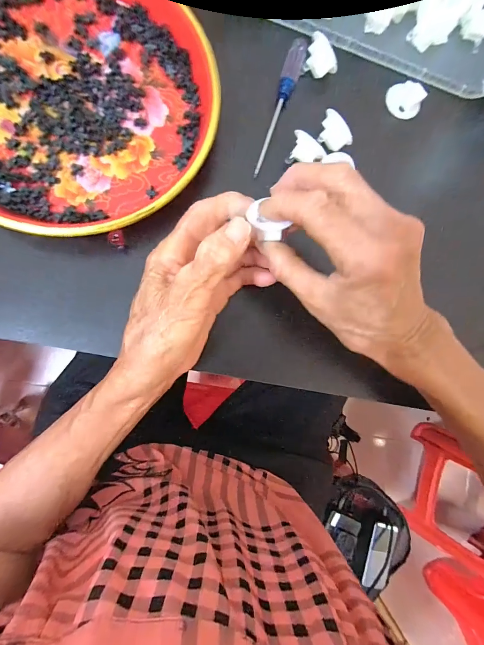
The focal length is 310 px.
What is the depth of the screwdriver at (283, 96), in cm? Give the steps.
Edges: (302, 37), (255, 178)
Real size across the view ≈ 13.0 cm
Size in pixels = √((302 − 255)² + (178 − 37)²) = 149 px
Depth = focal length × real size / size in pixels = 310 × 13.0 / 149 = 27.0 cm
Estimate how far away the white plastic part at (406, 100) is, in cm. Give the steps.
Edges: (385, 96), (426, 96)
Real size across the view ≈ 3.8 cm
Size in pixels = 426 − 385 = 41 px
Depth = focal length × real size / size in pixels = 310 × 3.8 / 41 = 28.7 cm
